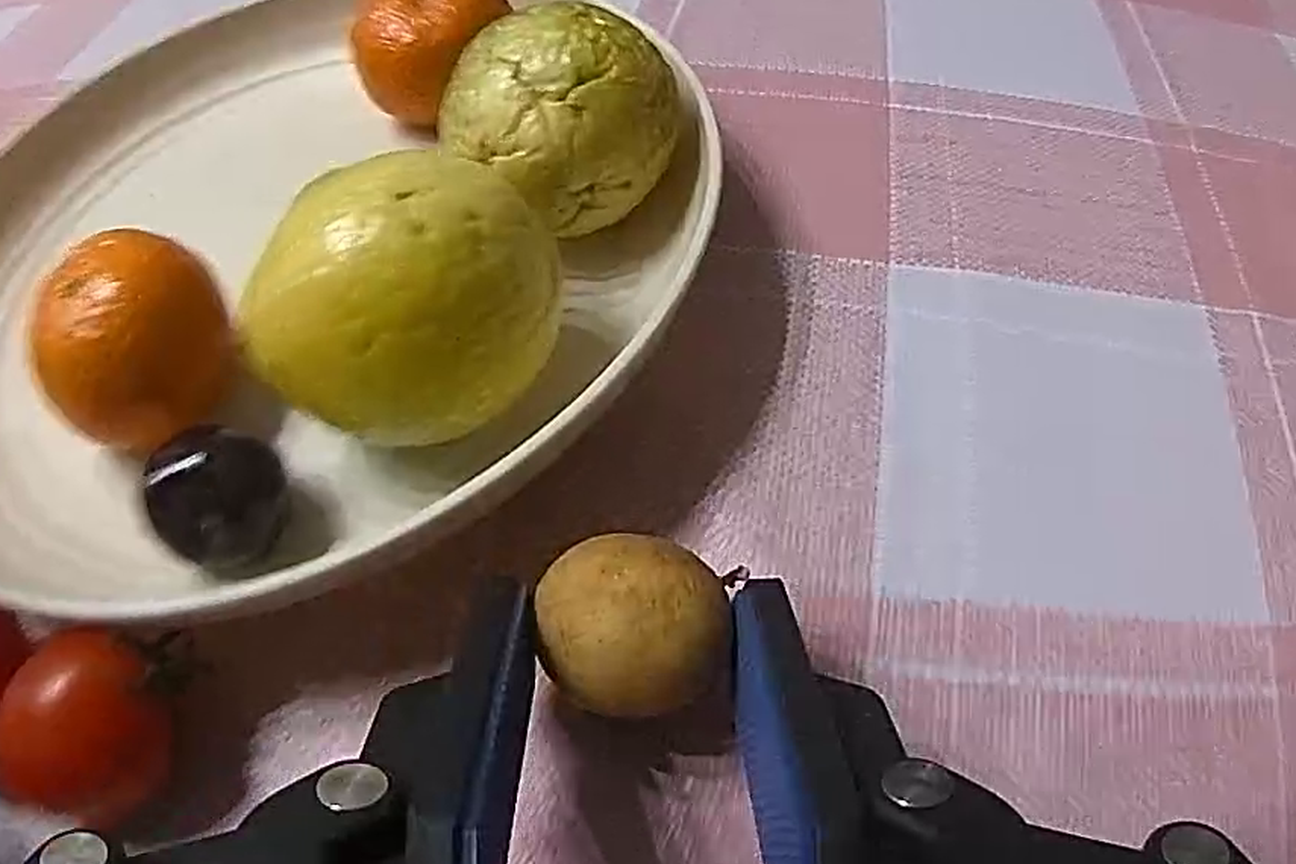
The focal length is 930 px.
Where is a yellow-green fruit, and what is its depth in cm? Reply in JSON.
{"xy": [402, 290], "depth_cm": 13.1}
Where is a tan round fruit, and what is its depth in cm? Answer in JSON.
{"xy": [629, 611], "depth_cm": 11.3}
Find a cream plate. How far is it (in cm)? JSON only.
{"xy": [200, 140], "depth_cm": 23.4}
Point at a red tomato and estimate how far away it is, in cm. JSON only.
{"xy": [82, 728], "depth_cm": 10.9}
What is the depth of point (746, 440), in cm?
16.3
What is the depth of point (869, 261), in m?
0.189
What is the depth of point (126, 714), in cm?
11.2
